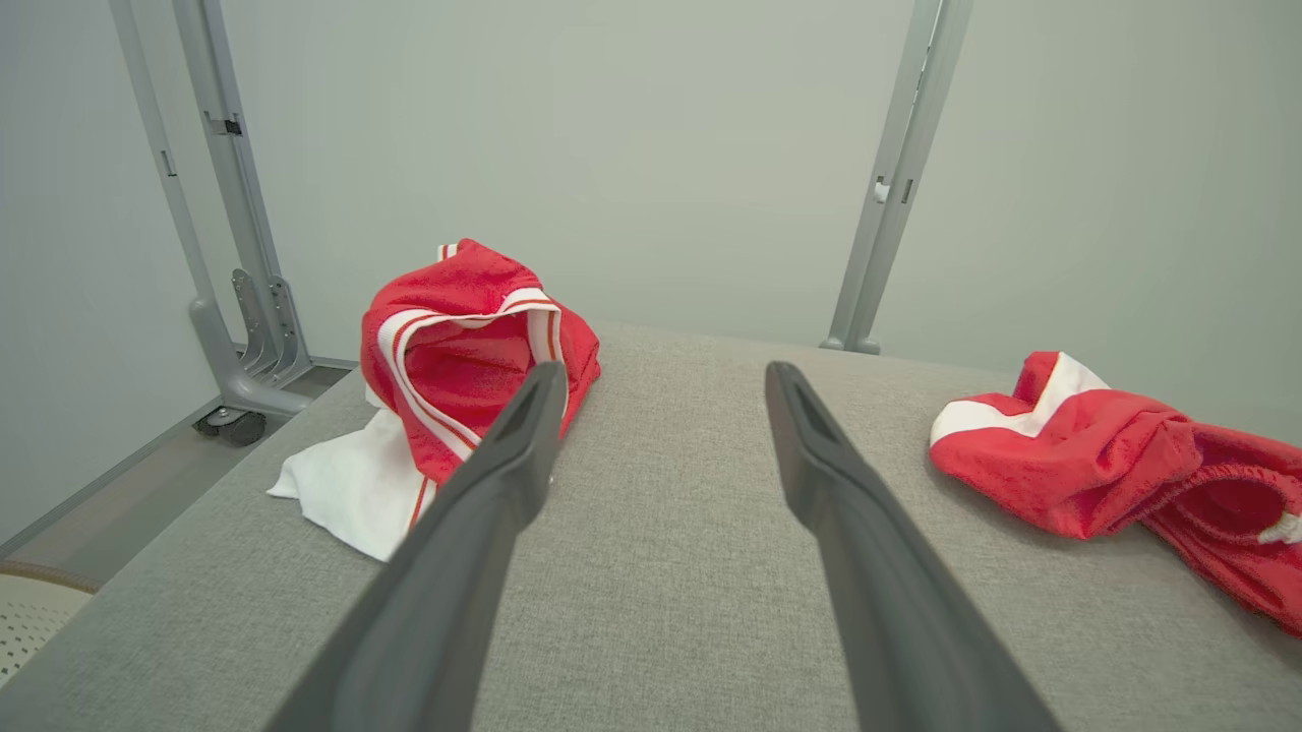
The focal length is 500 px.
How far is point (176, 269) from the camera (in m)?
0.712
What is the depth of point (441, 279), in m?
0.285
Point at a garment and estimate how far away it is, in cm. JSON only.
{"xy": [463, 321], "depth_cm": 27.2}
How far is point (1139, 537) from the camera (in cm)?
29.2
